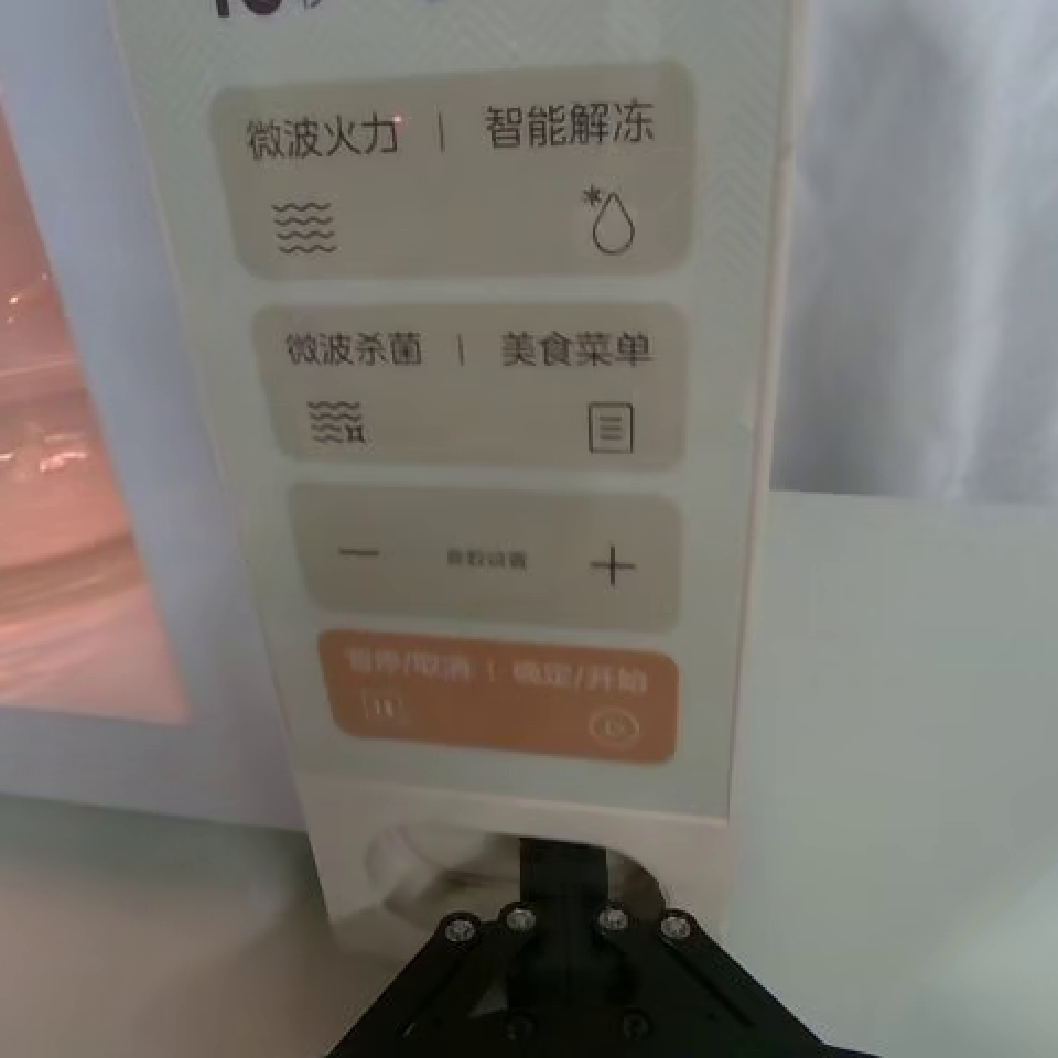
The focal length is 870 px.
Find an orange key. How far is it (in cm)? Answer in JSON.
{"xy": [497, 693], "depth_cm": 14.3}
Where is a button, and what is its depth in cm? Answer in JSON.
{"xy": [444, 865], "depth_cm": 16.8}
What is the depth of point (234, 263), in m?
0.115
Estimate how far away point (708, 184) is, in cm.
10.0
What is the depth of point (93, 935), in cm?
20.7
